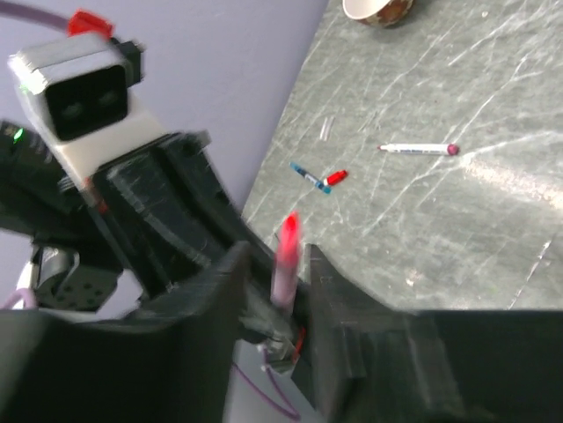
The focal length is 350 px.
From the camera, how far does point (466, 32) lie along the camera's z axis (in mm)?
427

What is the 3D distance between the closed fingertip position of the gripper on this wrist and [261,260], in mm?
36

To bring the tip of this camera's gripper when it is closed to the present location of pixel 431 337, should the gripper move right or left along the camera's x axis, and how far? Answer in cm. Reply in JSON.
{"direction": "right", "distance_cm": 1.9}

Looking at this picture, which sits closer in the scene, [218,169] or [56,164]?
[56,164]

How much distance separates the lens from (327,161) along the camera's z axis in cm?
57.1

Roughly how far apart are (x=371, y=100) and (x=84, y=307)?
0.453 m

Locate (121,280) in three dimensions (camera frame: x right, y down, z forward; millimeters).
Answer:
(-330, 141, 682)

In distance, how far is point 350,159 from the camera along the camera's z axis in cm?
53.4

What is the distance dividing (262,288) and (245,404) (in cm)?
52.5

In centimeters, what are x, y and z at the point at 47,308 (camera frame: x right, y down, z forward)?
(-19.4, 8.0, 27.5)

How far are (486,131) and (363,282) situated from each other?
239 mm

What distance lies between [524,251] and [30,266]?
0.463 m

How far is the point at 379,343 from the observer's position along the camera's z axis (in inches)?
1.29

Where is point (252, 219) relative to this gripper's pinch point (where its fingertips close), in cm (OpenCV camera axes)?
(-6.8, 0.2, 55.6)

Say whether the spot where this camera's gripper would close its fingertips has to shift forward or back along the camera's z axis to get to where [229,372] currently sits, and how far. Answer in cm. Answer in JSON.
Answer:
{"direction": "back", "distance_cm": 5.1}

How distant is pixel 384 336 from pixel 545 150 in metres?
0.400

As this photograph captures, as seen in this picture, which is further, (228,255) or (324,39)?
(324,39)

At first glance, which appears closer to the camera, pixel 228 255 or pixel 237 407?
pixel 228 255

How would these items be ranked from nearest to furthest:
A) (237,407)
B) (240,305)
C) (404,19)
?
(240,305) → (404,19) → (237,407)

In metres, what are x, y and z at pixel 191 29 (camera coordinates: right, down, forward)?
(-0.162, -0.301, 0.575)

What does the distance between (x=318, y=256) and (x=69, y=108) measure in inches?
5.34

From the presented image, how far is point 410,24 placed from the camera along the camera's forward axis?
0.495 metres

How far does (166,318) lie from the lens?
0.070 meters

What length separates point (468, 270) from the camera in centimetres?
37.3

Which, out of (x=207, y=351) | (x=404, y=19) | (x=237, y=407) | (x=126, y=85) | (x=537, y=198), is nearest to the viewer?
(x=207, y=351)

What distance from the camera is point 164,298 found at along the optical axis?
8.7 centimetres

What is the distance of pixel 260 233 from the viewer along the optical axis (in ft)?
2.211
